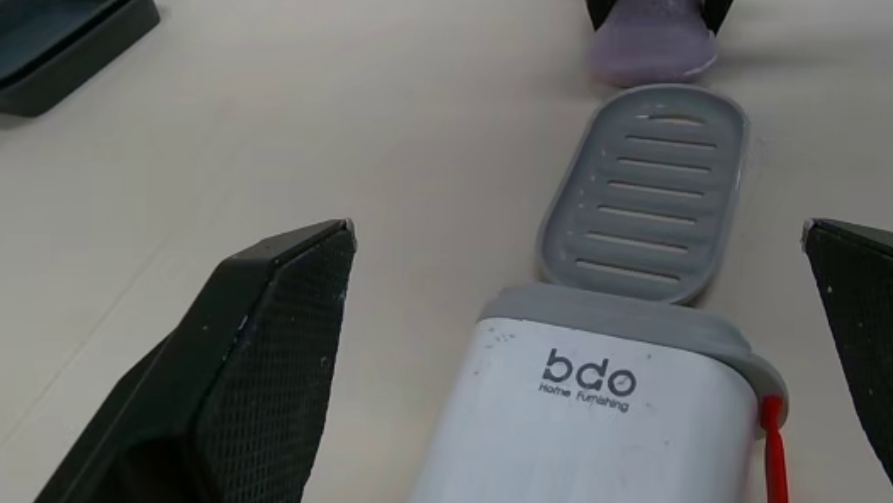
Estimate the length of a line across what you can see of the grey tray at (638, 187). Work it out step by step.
Real span ≈ 5.3 cm
Edge pixels: (567, 173), (734, 207)
Span in pixels = √((734 − 567)² + (207 − 173)²) = 170 px
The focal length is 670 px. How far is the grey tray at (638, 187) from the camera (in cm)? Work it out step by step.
Depth = focal length × real span ÷ span in pixels = 670 × 5.3 ÷ 170 = 20.9 cm
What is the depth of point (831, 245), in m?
0.096
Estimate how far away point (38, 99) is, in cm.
31.9
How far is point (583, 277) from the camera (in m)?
0.186
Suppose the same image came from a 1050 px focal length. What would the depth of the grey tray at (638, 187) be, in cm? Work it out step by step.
Depth = focal length × real span ÷ span in pixels = 1050 × 5.3 ÷ 170 = 32.7 cm
